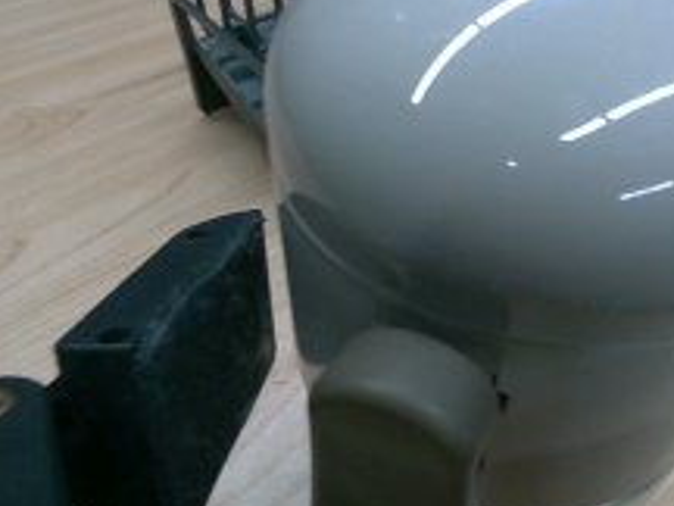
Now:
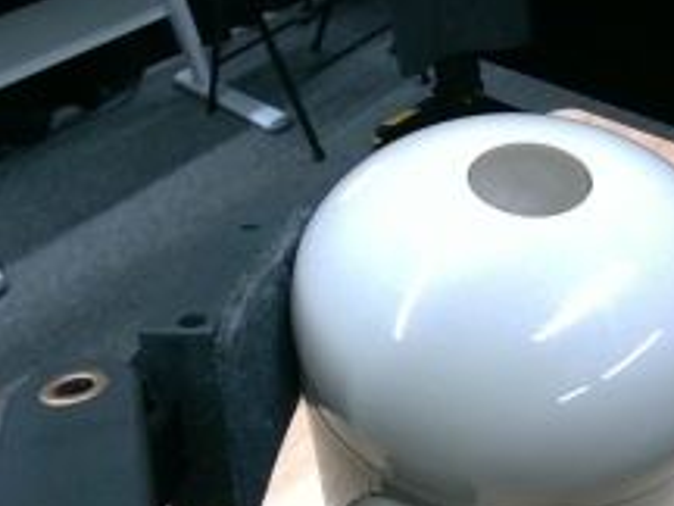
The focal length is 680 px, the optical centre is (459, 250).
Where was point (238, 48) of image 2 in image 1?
out of view
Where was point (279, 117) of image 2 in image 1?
out of view
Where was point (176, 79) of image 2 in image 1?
out of view
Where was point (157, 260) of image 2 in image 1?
hidden
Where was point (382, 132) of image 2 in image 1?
out of view
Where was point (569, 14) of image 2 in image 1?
out of view
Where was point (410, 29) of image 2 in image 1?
out of view
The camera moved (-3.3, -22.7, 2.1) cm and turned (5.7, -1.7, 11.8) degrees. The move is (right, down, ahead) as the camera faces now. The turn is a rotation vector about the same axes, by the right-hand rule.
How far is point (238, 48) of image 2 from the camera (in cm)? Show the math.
Same point in image 1: out of view, so can't triangulate
Estimated depth ≈ 220.1 cm
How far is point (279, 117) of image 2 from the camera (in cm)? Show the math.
Same point in image 1: out of view, so can't triangulate
Estimated depth ≈ 182.7 cm
